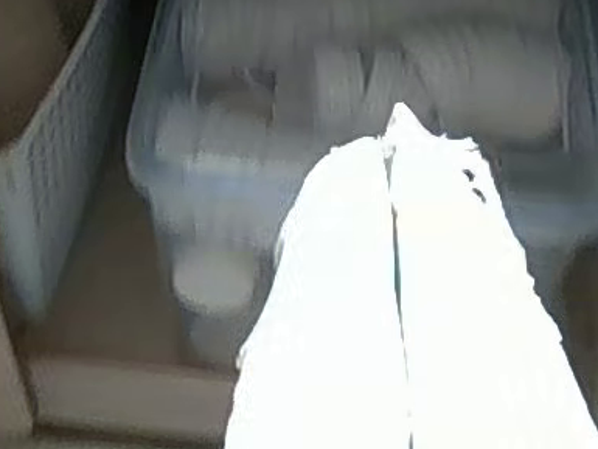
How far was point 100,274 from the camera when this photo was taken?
789 millimetres

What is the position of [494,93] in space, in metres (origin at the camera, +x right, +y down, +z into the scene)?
(0.135, -0.090, 0.687)

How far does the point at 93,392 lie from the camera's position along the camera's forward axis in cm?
73.8

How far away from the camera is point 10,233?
0.684 metres

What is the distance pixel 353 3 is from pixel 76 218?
27.5 cm

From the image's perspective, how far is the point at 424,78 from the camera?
670 mm

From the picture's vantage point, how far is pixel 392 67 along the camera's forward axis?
66.7cm

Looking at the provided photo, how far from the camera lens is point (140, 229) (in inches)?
31.90

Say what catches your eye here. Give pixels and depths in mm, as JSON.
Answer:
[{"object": "white slotted basket", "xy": [55, 151], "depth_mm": 698}]

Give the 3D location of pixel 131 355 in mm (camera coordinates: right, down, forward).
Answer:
(-123, 96, 738)

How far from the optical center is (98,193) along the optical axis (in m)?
0.832

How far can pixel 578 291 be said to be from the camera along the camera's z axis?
2.414ft
